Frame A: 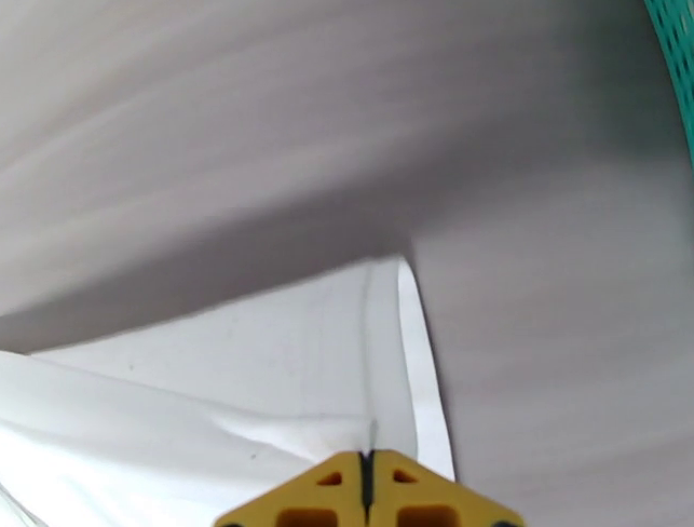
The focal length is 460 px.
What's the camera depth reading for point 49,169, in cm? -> 23.3
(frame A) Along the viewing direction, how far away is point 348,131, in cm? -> 17.6
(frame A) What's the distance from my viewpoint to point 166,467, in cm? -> 22.3
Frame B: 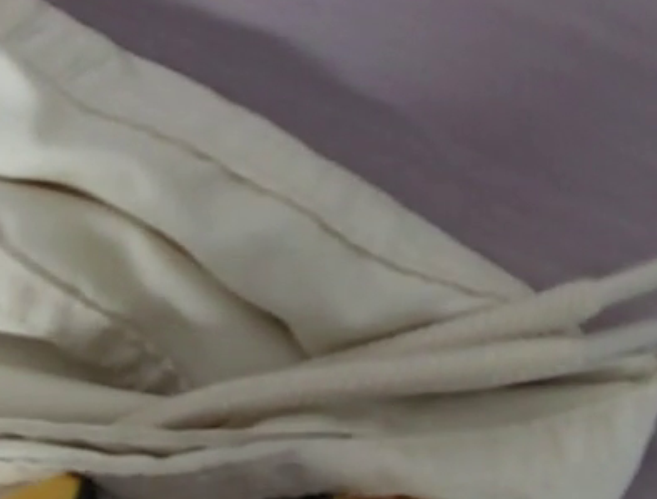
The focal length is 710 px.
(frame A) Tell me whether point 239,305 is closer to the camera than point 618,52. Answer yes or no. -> No.
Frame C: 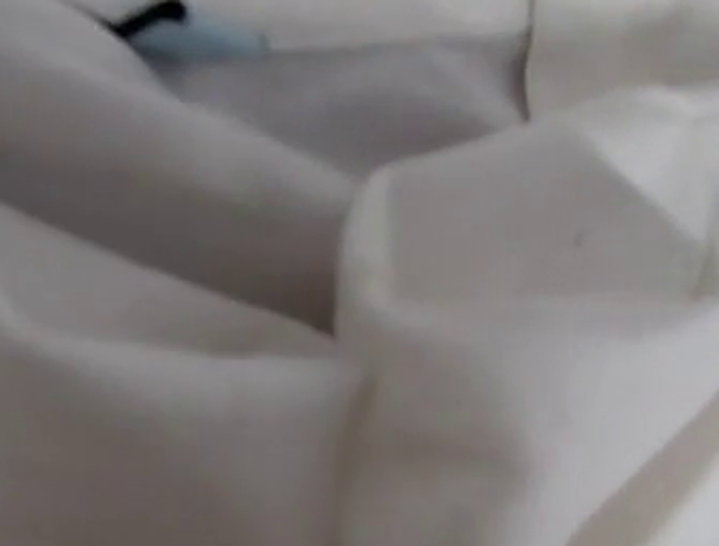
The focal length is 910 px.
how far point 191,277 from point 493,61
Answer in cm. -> 6.6
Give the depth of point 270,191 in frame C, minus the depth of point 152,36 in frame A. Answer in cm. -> -8.5
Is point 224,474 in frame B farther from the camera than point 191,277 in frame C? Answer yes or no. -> No.
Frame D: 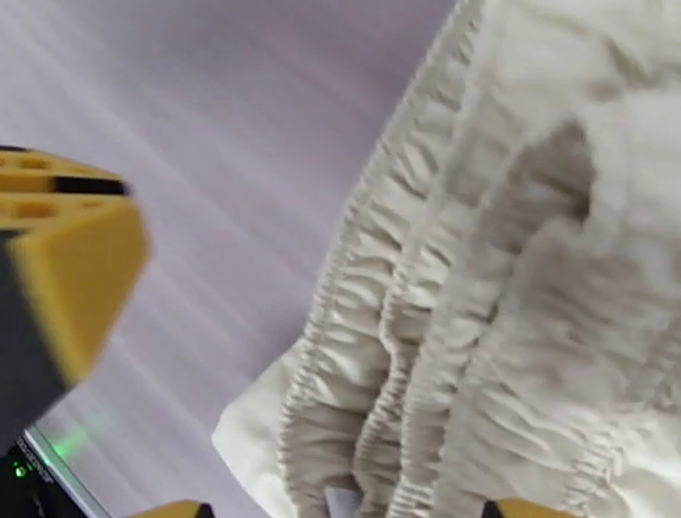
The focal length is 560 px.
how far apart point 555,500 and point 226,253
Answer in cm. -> 14.2
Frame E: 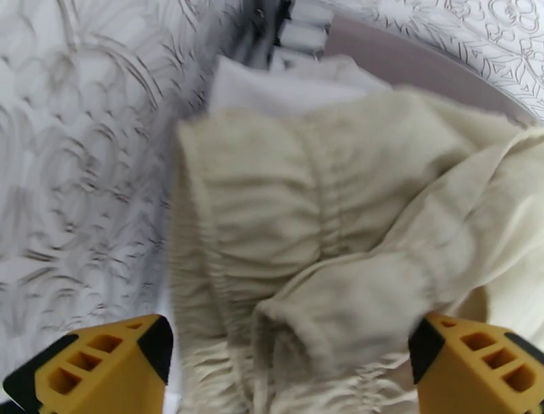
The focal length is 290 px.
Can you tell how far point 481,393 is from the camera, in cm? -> 4.3
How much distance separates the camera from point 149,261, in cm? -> 17.3
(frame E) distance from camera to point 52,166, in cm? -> 6.9
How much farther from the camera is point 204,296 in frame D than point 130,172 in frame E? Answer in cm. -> 8.8
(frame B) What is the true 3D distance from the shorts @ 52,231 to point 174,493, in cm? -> 4.0
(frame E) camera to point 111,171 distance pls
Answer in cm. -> 10.9
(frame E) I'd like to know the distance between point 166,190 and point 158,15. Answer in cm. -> 11.1
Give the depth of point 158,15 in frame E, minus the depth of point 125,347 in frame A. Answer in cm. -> -13.1
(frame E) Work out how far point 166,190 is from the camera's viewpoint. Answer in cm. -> 17.6
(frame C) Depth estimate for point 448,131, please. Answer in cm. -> 13.5
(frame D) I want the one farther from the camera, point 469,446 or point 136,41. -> point 136,41
